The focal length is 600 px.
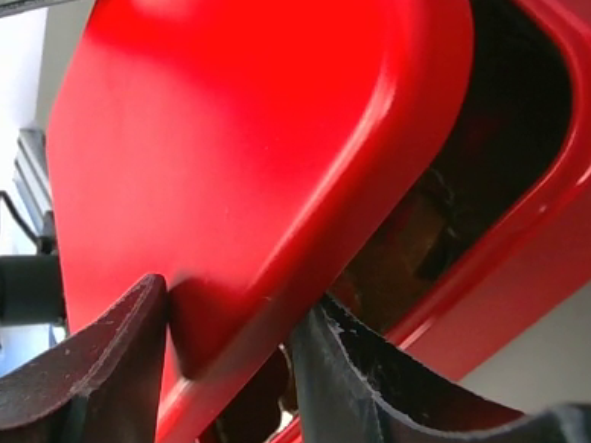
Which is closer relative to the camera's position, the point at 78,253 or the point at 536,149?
the point at 536,149

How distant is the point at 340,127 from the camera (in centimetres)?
9.9

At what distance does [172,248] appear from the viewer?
5.77 inches

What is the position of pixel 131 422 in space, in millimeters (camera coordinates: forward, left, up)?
(97, 27, -33)

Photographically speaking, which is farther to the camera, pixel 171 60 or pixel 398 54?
pixel 171 60

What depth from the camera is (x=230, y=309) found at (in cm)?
11.9

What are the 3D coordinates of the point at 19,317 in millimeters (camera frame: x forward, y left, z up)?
(487, 234, -81)

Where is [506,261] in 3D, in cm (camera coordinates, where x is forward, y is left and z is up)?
(12.4, -4.2, -0.8)

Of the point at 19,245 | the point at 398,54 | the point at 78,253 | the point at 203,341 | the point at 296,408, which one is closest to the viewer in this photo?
the point at 398,54

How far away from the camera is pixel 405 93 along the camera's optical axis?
0.091 m

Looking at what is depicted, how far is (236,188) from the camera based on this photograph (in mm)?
124

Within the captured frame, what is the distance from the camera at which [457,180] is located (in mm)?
152

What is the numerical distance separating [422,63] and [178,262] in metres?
0.077

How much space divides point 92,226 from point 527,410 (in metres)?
0.150

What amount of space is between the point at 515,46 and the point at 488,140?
0.023 m

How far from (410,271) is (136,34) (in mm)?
120

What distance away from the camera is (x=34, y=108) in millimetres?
743

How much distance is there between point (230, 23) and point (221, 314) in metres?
0.068

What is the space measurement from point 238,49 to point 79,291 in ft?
0.380

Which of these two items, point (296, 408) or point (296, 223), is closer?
point (296, 223)

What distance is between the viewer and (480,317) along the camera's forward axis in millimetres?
148

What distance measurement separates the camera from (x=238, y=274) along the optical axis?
11.9 centimetres

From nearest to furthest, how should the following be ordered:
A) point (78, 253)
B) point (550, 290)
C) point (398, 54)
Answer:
point (398, 54)
point (550, 290)
point (78, 253)
